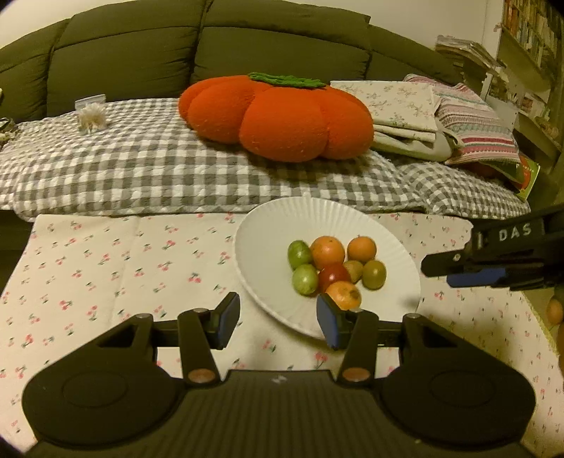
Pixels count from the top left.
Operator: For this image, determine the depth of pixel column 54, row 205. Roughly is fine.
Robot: 29 centimetres, roughly.
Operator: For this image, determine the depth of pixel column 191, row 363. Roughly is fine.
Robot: 7 centimetres, roughly.
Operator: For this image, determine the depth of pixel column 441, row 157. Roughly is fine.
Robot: 55 centimetres, roughly.
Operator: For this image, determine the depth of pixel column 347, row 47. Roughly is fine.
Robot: 71 centimetres, roughly.
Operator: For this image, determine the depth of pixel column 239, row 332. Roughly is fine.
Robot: 23 centimetres, roughly.
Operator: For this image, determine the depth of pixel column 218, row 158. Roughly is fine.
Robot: 37 centimetres, roughly.
